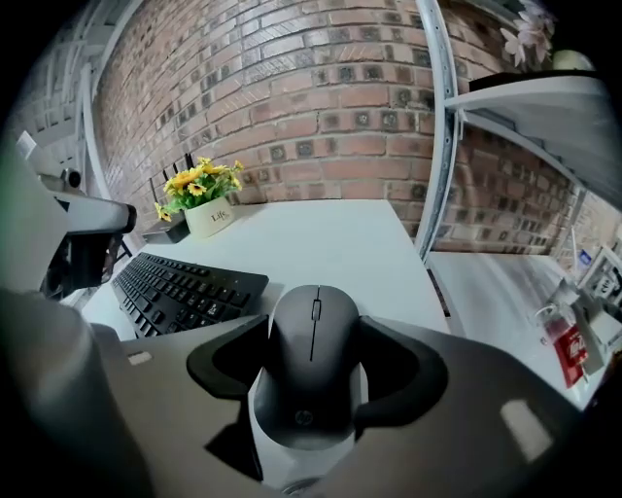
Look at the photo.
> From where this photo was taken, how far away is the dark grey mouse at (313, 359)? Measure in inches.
2.6 in.
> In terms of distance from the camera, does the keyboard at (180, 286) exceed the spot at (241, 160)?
No.
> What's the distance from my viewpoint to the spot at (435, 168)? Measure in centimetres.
25.3 cm.
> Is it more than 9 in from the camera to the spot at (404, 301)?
No.
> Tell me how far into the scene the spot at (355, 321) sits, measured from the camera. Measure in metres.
0.087 m.
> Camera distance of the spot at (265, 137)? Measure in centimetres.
34.6 cm.
